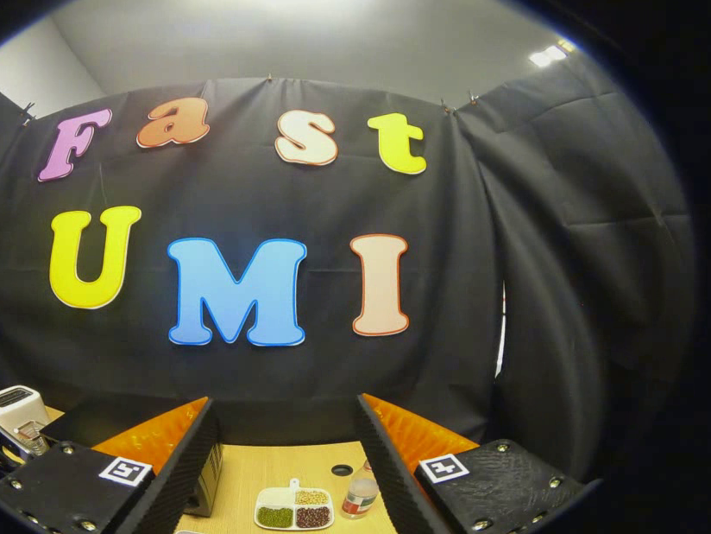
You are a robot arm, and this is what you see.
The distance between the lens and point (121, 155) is 52.0 cm.
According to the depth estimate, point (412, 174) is 82.3 cm from the camera.
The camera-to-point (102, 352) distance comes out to 44.0 cm.
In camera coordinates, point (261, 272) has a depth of 62.3 cm.
